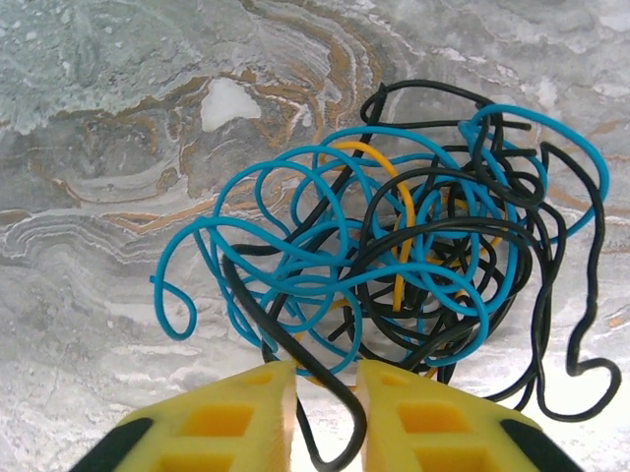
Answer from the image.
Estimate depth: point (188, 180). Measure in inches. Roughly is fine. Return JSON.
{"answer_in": 5}
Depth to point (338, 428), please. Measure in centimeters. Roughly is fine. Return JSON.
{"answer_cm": 13}
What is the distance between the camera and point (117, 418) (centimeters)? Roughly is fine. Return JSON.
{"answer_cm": 14}
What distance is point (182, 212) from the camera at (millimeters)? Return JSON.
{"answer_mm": 136}
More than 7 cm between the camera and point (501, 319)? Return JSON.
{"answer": true}
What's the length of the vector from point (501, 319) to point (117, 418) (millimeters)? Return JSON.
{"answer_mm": 137}
